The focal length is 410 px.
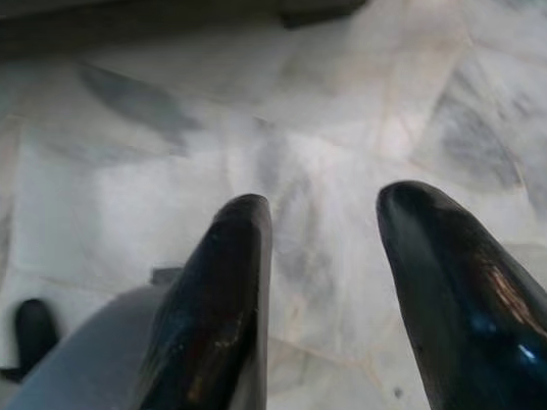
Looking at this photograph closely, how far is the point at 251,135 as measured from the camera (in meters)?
0.668

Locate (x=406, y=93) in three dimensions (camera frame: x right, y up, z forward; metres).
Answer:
(0.224, 0.188, 0.688)

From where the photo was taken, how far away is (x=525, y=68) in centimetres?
71.5

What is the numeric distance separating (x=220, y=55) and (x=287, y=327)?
46.4cm

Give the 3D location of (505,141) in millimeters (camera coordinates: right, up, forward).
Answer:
(392, 108, 693)

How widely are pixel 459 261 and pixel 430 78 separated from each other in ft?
2.323

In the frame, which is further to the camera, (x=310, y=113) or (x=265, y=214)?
(x=310, y=113)

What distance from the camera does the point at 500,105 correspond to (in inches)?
27.55

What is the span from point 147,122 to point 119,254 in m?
0.214

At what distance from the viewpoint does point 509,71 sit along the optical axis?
71.0 centimetres

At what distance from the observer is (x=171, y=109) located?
66.6cm

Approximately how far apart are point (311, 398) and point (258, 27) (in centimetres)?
62.4

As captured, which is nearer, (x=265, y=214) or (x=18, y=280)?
(x=265, y=214)

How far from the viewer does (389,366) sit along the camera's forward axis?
65.6cm

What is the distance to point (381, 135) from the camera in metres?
0.679

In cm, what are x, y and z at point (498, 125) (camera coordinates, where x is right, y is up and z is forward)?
(38.2, 13.4, 69.5)

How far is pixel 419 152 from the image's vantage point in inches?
26.81

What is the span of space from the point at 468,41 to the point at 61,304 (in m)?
0.801

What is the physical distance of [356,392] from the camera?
65.2cm

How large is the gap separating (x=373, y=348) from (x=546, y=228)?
0.349 m
